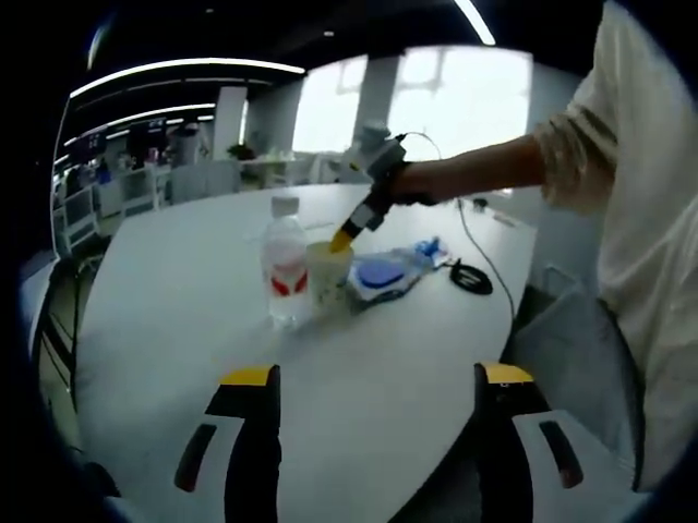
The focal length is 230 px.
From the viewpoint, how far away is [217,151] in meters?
3.95

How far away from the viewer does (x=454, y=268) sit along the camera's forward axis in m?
0.53

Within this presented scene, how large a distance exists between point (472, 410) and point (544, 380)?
0.12 meters

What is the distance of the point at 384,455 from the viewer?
0.552 ft

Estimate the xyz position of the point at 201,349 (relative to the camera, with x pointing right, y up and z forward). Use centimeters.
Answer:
(-22.2, -10.5, 22.9)

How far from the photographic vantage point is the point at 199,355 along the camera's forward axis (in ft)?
0.72

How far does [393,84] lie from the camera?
2.40m

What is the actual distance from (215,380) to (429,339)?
0.30m

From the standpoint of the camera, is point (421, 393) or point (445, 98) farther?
point (445, 98)

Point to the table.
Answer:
(195, 316)

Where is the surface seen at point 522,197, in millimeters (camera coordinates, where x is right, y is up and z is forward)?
(1555, 727, 1923)

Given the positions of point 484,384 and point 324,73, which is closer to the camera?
point 484,384

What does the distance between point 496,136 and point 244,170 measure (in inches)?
185.44

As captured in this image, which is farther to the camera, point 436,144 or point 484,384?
point 436,144

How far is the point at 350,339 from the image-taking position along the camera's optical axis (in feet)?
1.00

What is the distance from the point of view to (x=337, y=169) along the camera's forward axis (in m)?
2.95

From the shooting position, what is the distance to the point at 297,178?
3003 mm

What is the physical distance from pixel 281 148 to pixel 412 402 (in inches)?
204.72
